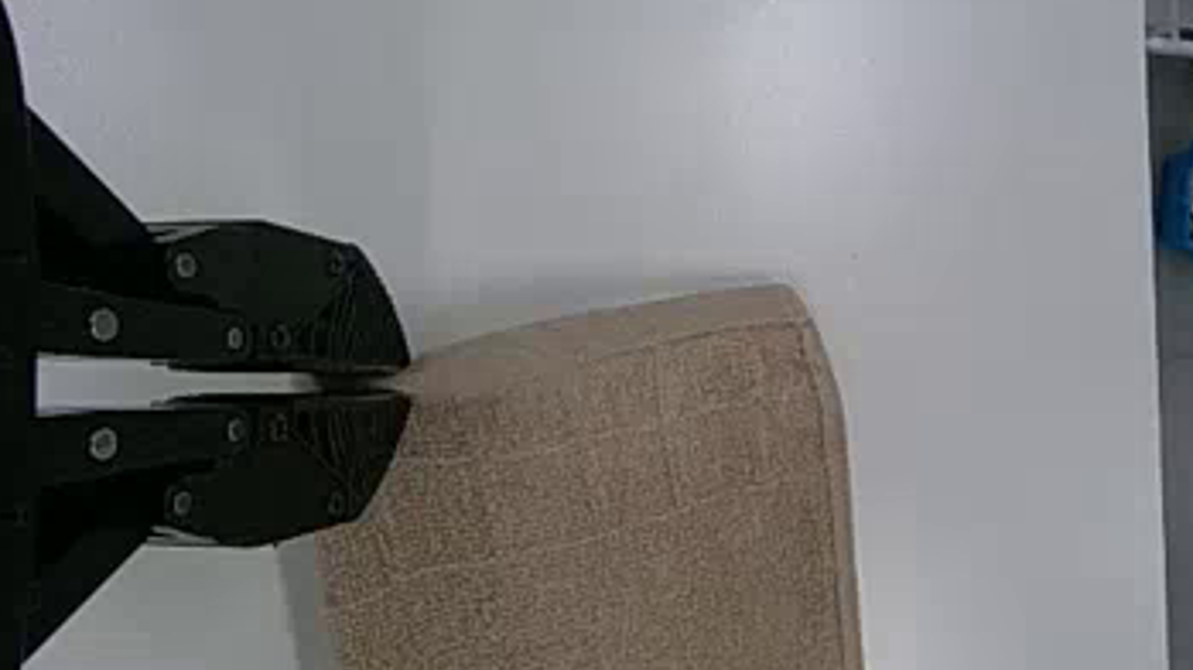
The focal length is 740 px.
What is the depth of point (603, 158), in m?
0.232
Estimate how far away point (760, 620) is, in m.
0.255
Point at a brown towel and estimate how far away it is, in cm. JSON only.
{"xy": [593, 593], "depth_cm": 22.9}
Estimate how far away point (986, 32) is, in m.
0.294
